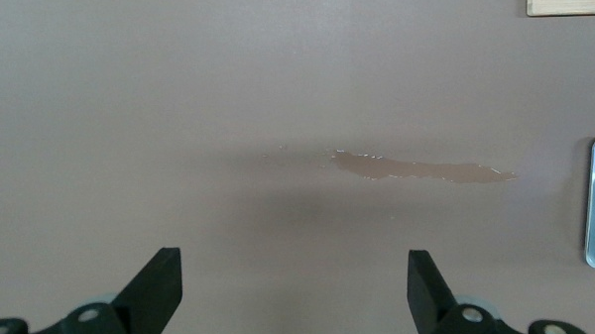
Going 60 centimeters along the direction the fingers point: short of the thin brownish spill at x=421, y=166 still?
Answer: No.
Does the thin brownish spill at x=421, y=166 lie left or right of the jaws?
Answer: right
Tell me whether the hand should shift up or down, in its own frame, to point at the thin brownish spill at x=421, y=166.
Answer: Down.
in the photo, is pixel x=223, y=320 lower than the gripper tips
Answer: Yes.
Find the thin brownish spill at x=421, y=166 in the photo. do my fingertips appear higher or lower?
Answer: Lower.
